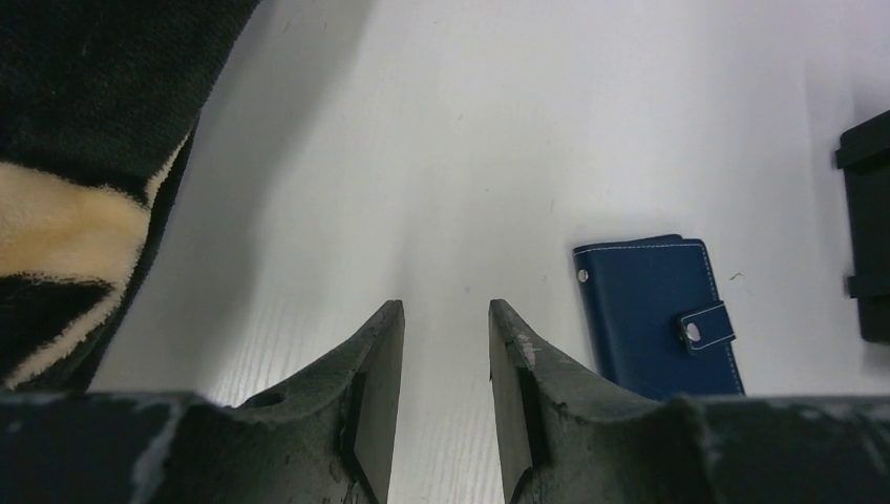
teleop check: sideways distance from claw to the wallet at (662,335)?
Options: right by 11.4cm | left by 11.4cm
right by 11.4cm
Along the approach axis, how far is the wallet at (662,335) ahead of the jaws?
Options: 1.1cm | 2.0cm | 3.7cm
3.7cm
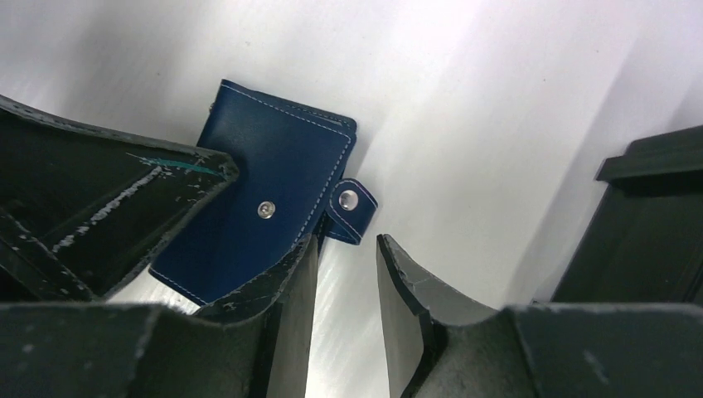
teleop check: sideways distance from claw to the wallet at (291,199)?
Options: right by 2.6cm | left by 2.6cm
left by 2.6cm
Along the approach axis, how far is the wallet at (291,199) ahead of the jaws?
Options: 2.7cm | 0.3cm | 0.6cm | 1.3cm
2.7cm
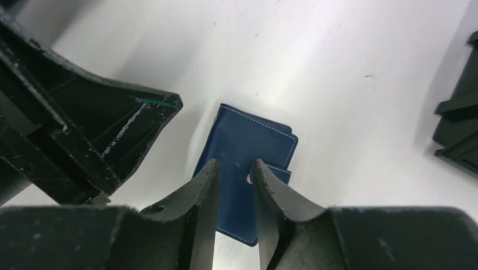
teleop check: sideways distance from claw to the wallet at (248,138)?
Right by 1.1cm
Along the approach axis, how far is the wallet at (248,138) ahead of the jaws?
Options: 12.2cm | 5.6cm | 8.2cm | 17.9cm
5.6cm
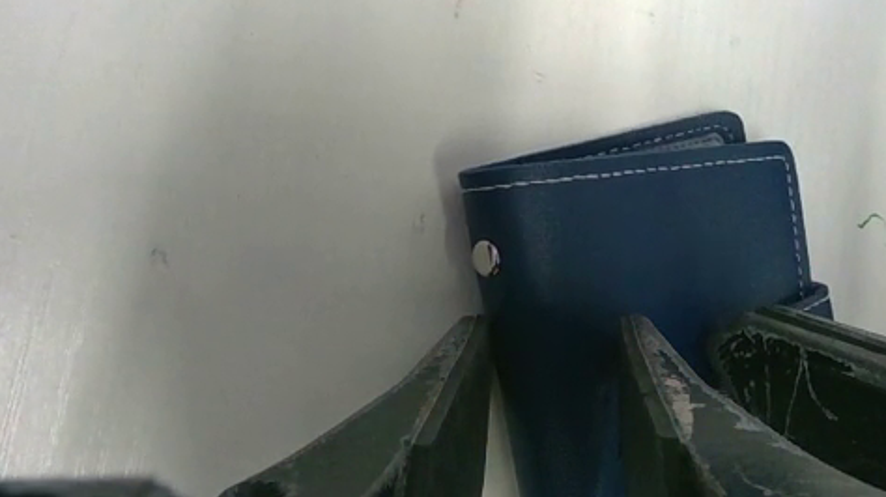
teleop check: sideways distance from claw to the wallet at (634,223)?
Right by 1.6cm
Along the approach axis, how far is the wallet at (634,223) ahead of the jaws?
2.1cm
